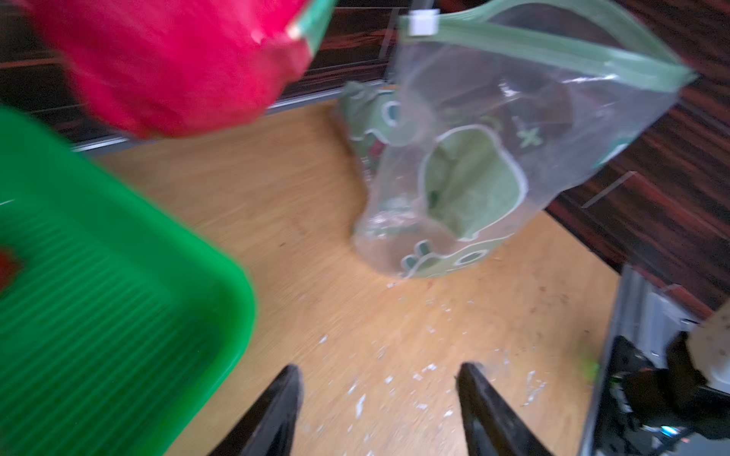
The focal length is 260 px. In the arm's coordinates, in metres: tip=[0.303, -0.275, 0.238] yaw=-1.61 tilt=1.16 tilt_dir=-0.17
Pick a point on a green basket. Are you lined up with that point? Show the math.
Green basket: at (127, 306)
Where the gripper would land if it went straight down: (312, 420)
Error right in the image: about -0.206 m
Error up in the image: about 0.088 m
Image right, in the arm's axes = (cos(yaw), sin(yaw)) = (cos(-1.61), sin(-1.61)) = (-0.039, -0.999)
Image up, in the arm's axes = (-sin(yaw), cos(yaw)) = (0.999, -0.039)
Move = error right * image right + error up * image up = -0.206 * (-0.039, -0.999) + 0.088 * (0.999, -0.039) = (0.096, 0.202) m
Target = tip + move = (0.303, -0.275) + (0.096, 0.202) = (0.399, -0.073) m
Distance to move = sqrt(0.096^2 + 0.202^2) = 0.224 m
Lined up (within 0.02 m)? 0.224 >= 0.02, so no
